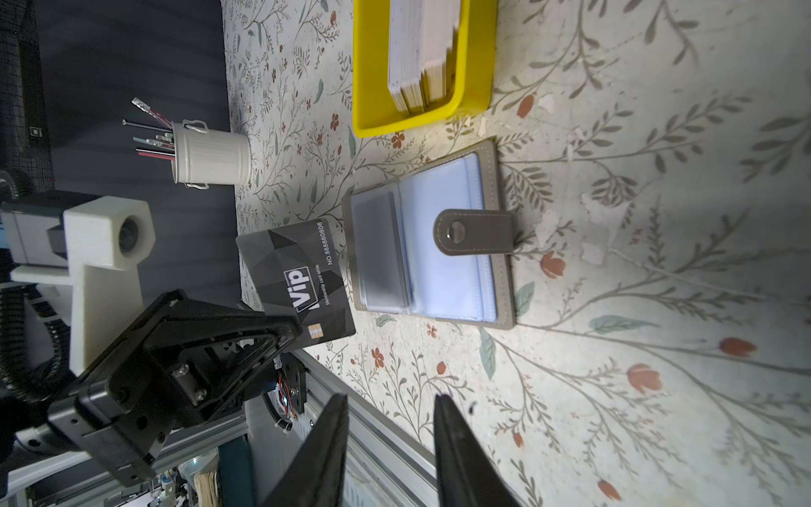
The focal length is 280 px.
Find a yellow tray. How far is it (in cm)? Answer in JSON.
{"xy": [477, 80], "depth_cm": 14.8}
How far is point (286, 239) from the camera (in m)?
0.170
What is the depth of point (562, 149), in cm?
14.1
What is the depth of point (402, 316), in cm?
24.1
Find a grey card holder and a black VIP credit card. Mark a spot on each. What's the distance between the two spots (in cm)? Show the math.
Grey card holder: pixel (474, 233), depth ≈ 14.1 cm
Black VIP credit card: pixel (291, 257), depth ≈ 17.5 cm
Offset across the image ≈ 10.3 cm
Depth offset = 17.5 - 14.1 = 3.4 cm
Distance = sqrt(offset across the image^2 + depth offset^2) = sqrt(10.3^2 + 3.4^2) = 10.8 cm
